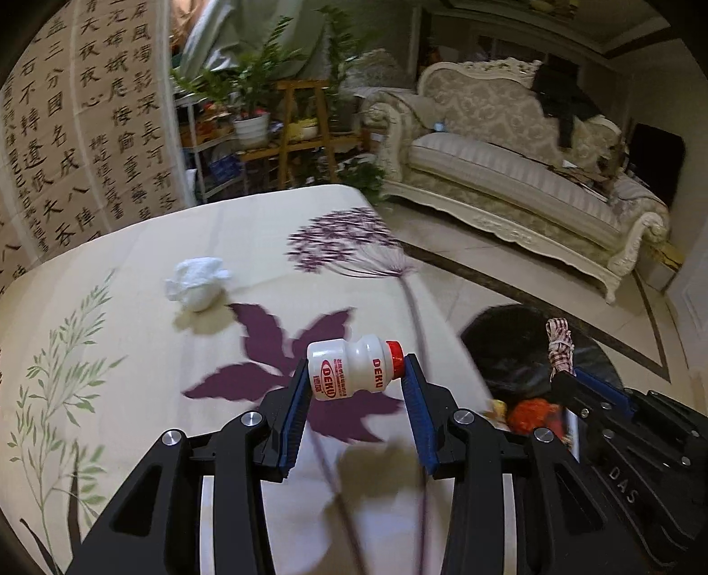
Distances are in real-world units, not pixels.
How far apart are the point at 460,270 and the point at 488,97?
1301 mm

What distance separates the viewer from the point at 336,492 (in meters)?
0.113

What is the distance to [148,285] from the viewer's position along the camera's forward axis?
218 mm

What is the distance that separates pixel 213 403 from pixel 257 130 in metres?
1.099

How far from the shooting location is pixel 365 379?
102 mm

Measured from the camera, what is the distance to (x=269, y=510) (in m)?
0.102

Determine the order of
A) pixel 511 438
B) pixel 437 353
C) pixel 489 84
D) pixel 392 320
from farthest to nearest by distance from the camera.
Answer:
pixel 489 84 > pixel 392 320 > pixel 437 353 > pixel 511 438

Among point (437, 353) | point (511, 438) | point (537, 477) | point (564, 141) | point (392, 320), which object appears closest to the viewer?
point (537, 477)

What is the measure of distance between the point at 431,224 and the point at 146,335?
4.976 feet

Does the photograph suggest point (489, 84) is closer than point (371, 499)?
No

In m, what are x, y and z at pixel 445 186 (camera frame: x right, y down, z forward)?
(0.488, -0.544, 1.356)

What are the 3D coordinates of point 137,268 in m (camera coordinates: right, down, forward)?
(-0.241, -0.024, 0.238)

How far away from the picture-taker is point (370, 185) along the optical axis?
4.355 ft

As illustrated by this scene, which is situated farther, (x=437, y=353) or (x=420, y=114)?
(x=420, y=114)

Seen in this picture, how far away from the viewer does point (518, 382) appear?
296mm

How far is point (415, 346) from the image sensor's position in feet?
0.593

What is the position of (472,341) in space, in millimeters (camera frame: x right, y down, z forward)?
(141, 63, 303)

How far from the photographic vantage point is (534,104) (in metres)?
1.244

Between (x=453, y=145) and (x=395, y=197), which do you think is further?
(x=395, y=197)

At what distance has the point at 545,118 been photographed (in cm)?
124.4

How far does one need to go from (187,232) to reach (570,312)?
150.4cm

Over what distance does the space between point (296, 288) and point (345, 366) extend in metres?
0.130

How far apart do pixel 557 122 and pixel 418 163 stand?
3.594 ft
